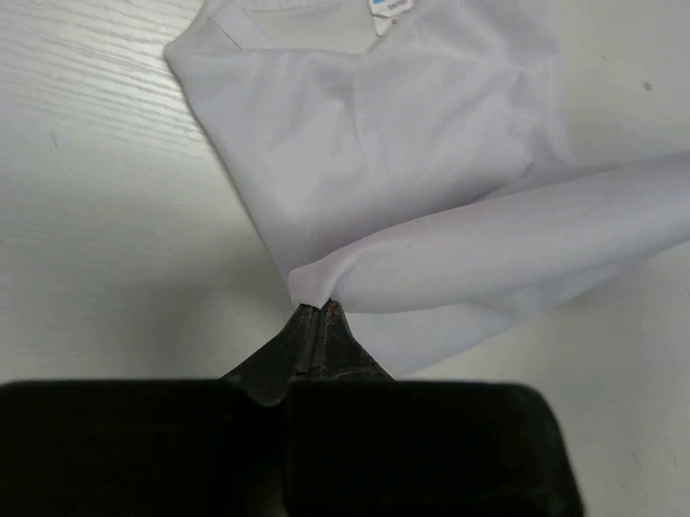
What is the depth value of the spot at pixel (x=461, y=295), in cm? Approximately 16.8cm
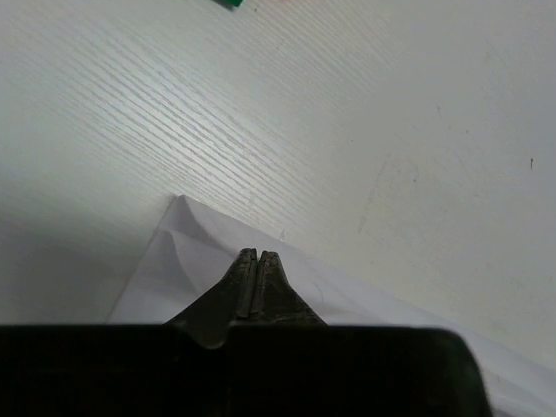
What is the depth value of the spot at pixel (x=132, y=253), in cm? Approximately 22.7cm
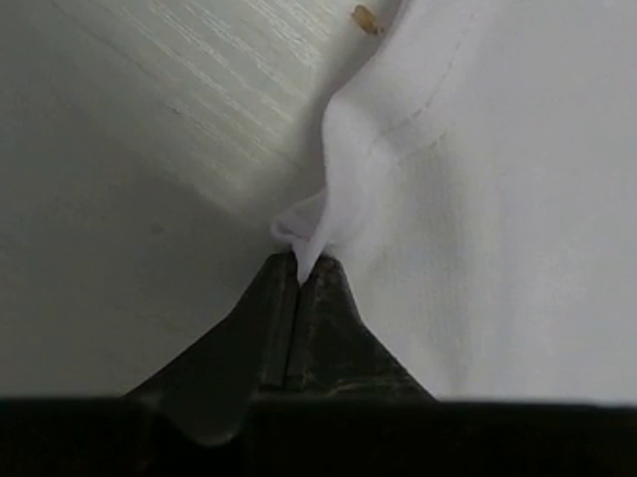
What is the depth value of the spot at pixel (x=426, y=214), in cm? Approximately 14.9cm
